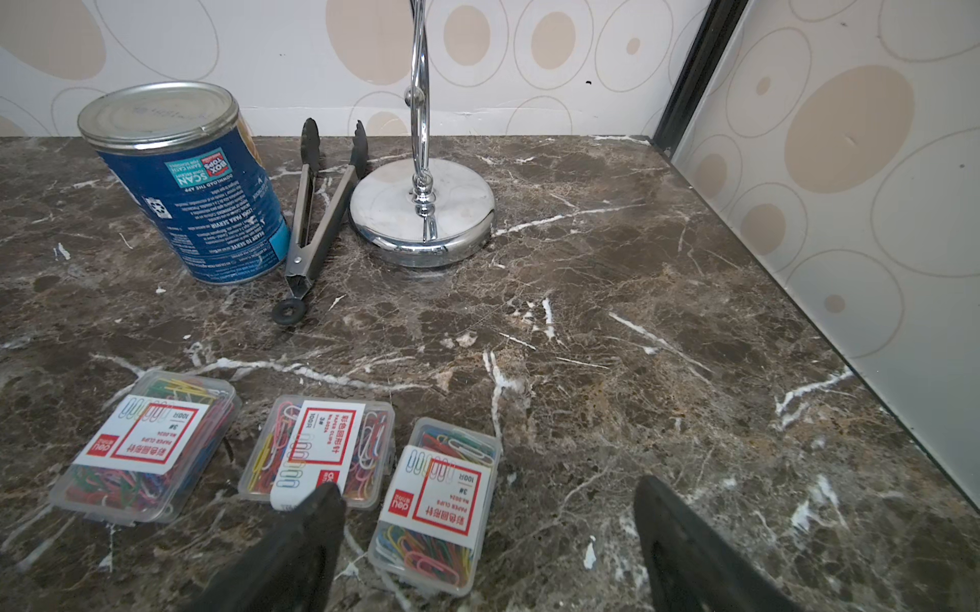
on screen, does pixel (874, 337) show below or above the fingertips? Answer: above
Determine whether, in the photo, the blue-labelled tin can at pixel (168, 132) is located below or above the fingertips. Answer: above
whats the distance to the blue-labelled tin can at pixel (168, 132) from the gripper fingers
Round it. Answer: 27 centimeters
